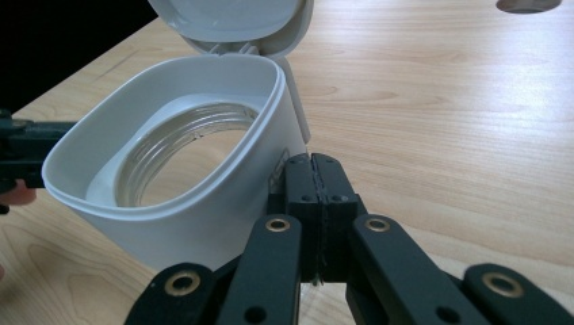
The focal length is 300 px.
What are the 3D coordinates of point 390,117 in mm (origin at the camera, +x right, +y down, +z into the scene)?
(78, -34, 220)

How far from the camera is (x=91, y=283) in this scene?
18.5 cm

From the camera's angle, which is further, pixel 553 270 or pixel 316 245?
pixel 553 270

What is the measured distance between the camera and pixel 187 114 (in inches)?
5.28

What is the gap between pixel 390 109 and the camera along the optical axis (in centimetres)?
22.6

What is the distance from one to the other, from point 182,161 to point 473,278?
226 mm

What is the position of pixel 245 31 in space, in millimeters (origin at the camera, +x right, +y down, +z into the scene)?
(-17, -54, 122)

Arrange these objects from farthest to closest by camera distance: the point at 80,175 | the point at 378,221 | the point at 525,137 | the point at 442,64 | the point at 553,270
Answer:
the point at 442,64 > the point at 525,137 > the point at 553,270 > the point at 80,175 > the point at 378,221

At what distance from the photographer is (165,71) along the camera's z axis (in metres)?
0.13

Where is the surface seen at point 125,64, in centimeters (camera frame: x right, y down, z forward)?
(-23.6, -14.3, 42.7)

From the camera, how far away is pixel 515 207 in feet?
0.50

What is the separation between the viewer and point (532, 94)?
20.2 cm

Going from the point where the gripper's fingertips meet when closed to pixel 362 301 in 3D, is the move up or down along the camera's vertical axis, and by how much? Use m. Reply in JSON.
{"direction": "down", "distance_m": 0.027}

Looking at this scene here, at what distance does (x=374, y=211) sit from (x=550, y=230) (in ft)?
0.27

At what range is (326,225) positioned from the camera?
3.07 inches

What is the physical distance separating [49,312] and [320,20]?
1.233 feet

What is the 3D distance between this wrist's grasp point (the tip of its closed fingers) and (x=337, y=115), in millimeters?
135

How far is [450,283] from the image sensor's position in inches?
2.08

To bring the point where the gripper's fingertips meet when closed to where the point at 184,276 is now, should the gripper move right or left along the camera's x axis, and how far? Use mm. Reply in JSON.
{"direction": "left", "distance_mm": 29}

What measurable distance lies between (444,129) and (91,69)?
49.2cm

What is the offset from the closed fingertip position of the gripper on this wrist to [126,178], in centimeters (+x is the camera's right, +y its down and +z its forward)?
(-7.3, 0.0, 0.5)

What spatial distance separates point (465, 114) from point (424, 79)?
5.1cm

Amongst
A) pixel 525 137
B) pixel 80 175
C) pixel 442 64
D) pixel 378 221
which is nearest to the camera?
pixel 378 221

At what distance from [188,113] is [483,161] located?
0.557ft

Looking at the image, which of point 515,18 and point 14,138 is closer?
point 14,138

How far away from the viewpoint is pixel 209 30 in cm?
12.8

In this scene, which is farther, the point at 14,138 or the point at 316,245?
the point at 14,138
